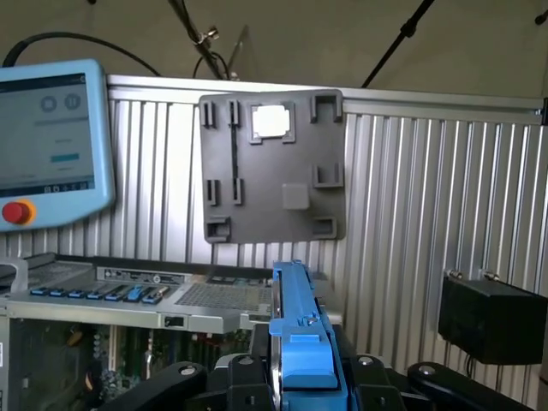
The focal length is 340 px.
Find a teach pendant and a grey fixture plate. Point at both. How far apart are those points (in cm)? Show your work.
Teach pendant: pixel (51, 138), depth ≈ 46.8 cm
Grey fixture plate: pixel (274, 163), depth ≈ 48.7 cm
Offset across the image ≈ 31.4 cm
Depth offset = 48.7 - 46.8 = 1.9 cm
Straight-line distance = sqrt(offset across the image^2 + depth offset^2) = sqrt(31.4^2 + 1.9^2) = 31.5 cm
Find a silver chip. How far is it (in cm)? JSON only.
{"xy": [271, 120], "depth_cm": 47.2}
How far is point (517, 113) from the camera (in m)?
0.48
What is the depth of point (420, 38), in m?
1.28
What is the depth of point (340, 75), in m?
1.29
